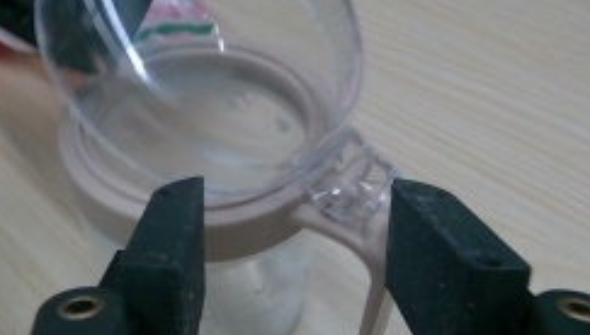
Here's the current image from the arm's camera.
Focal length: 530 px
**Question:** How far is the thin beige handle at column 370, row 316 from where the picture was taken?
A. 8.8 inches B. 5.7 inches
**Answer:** B

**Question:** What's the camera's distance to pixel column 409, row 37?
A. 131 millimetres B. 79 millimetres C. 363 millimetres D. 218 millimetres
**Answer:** C

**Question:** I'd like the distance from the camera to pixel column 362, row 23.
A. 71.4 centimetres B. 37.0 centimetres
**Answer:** B

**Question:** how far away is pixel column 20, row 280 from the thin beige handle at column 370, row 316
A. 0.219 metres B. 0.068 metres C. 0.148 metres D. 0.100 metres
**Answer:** C

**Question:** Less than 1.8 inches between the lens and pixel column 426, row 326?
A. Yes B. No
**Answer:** B

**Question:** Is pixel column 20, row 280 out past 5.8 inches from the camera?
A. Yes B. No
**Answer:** A

